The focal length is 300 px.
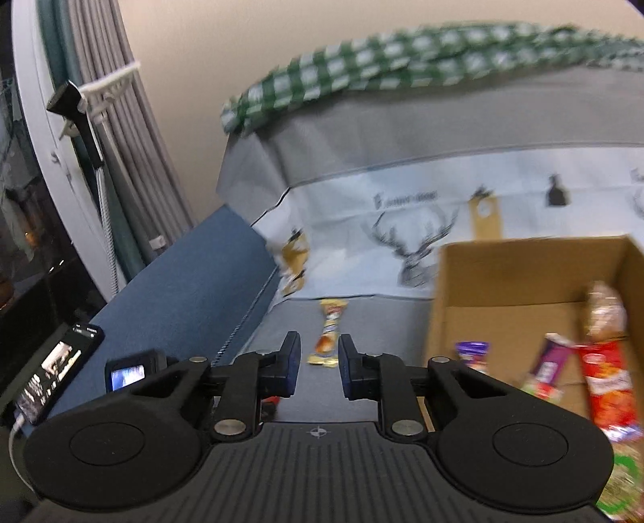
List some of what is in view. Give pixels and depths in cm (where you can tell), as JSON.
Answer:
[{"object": "purple packet", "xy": [471, 354], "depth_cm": 31.6}, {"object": "red bag", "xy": [608, 386]}]

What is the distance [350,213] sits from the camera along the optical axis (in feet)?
1.97

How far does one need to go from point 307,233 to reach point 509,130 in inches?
18.49

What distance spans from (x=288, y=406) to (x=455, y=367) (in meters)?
0.34

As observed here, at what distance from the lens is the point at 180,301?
0.40 meters

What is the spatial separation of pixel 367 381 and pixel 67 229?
1109mm

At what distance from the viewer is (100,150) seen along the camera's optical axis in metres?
0.57

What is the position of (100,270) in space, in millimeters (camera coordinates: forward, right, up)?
(857, -767, -1)

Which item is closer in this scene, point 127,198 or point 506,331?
point 506,331

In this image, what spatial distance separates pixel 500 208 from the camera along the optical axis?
1.618 ft

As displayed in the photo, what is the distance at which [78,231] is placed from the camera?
782 millimetres

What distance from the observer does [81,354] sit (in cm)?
26.8

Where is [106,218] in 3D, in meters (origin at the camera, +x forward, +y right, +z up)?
(0.607, -0.528, 0.129)

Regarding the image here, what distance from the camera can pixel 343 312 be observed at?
0.51m

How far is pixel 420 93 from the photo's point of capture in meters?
0.48

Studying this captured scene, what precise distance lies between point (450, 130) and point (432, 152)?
0.197ft

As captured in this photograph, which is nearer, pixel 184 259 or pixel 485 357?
pixel 485 357

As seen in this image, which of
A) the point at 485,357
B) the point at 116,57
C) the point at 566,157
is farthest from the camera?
the point at 116,57
